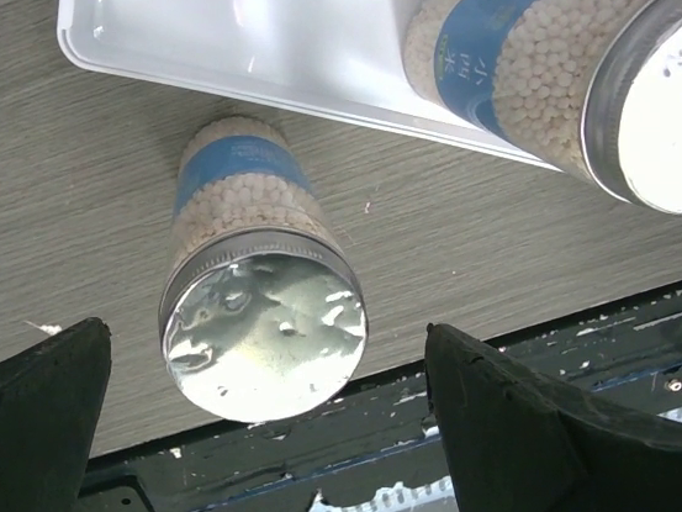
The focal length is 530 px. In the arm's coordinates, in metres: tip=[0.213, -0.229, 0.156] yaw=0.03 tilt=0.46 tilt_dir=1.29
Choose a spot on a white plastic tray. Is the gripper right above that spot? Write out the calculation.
White plastic tray: at (276, 35)
Where the gripper would land: (265, 327)
Error right in the picture ≈ 0.025 m
Error up in the picture ≈ 0.071 m
Picture right, in the arm's axes = (cos(yaw), sin(yaw)) = (cos(0.03), sin(0.03)) = (1.000, 0.030)
Picture up, in the arm's axes = (-sin(yaw), cos(yaw)) = (-0.030, 1.000)
Move = error right × picture right + error up × picture up = 0.025 × (1.000, 0.030) + 0.071 × (-0.030, 1.000) = (0.023, 0.072) m
New position = tip + move = (0.213, -0.229) + (0.023, 0.072) = (0.236, -0.157) m
Distance to move = √(0.023² + 0.072²) = 0.076 m
Lined up (within 0.02 m)? 0.076 ≥ 0.02, so no
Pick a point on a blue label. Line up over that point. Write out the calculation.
Blue label: at (241, 154)
Where the gripper would land: (265, 327)
Error right in the picture ≈ 0.001 m
Error up in the picture ≈ 0.032 m
Picture right, in the arm's axes = (cos(yaw), sin(yaw)) = (cos(0.03), sin(0.03)) = (1.000, 0.030)
Picture up, in the arm's axes = (-sin(yaw), cos(yaw)) = (-0.030, 1.000)
Move = error right × picture right + error up × picture up = 0.001 × (1.000, 0.030) + 0.032 × (-0.030, 1.000) = (0.000, 0.032) m
New position = tip + move = (0.213, -0.229) + (0.000, 0.032) = (0.213, -0.197) m
Distance to move = √(0.000² + 0.032²) = 0.032 m
Lined up already (within 0.02 m)? 0.032 ≥ 0.02, so no
